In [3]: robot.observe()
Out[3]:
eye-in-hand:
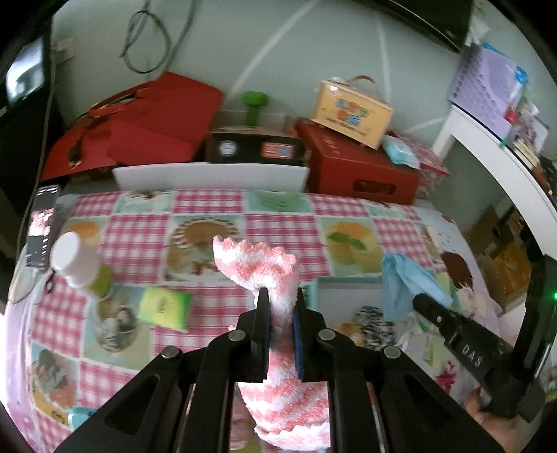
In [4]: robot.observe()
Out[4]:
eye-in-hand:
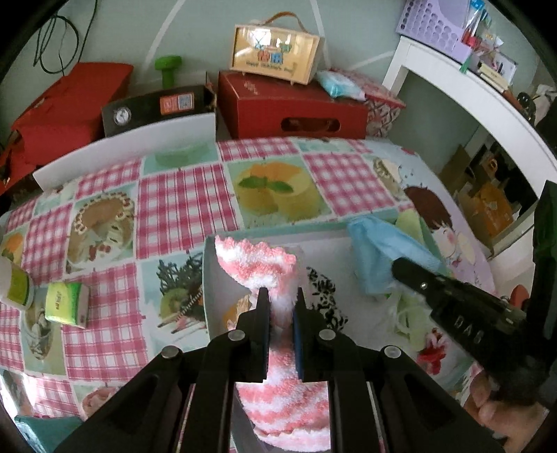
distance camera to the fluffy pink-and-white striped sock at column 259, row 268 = 12cm.
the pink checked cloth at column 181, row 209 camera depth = 24cm.
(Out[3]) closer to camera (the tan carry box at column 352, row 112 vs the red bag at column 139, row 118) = The red bag.
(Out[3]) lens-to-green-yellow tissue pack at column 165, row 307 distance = 22cm.
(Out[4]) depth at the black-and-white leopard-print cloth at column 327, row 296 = 17cm.
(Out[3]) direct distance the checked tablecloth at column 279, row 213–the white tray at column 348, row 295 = 18cm.
